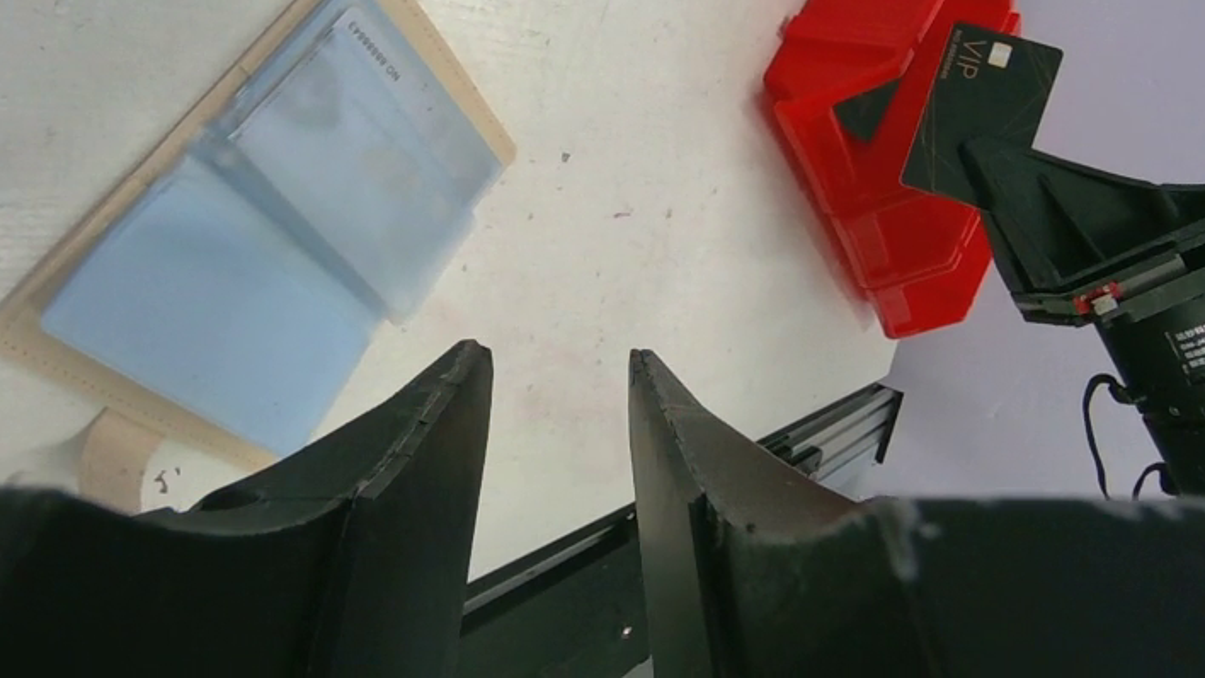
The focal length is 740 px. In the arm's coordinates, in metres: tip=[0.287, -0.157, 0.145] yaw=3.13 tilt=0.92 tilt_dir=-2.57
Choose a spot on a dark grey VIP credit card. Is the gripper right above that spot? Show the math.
Dark grey VIP credit card: pixel (998, 65)
Going straight down, the gripper lands at: (255, 209)
Offset right in the image ≈ 0.324 m
Offset up in the image ≈ 0.022 m
Image right, in the arm's axes = (cos(yaw), sin(yaw)) = (cos(3.13), sin(3.13)) = (-1.000, 0.012)
Image up, in the arm's axes = (-sin(yaw), cos(yaw)) = (-0.012, -1.000)
Move = offset right × image right + offset up × image up = 0.324 × (-1.000, 0.012) + 0.022 × (-0.012, -1.000) = (-0.324, -0.018) m
New position = tip + move = (0.287, -0.157) + (-0.324, -0.018) = (-0.037, -0.175) m
Length of the move = √((-0.324)² + (-0.018)²) = 0.324 m
Lined up (within 0.02 m)? 0.324 ≥ 0.02, so no
